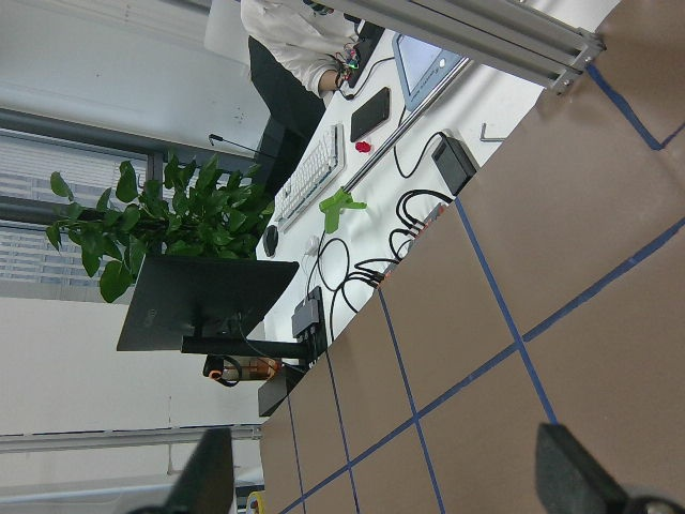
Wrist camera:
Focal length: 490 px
(1) closer one? pixel [617, 443] / pixel [352, 138]
1: pixel [352, 138] 2: pixel [617, 443]
Solution: 2
(2) Compare the depth of pixel [657, 429] and pixel [131, 44]; which is closer to the camera?
1: pixel [131, 44] 2: pixel [657, 429]
Solution: 2
(3) Okay, pixel [350, 47] versus pixel [658, 351]: which one's closer to the camera?
1: pixel [350, 47] 2: pixel [658, 351]
Solution: 2
(4) What is the distance between the camera and pixel [267, 359]?
1: 81 cm 2: 139 cm
Solution: 2
(5) How far is pixel [267, 359] located from pixel [131, 44]?
1: 266 cm 2: 512 cm
Solution: 1
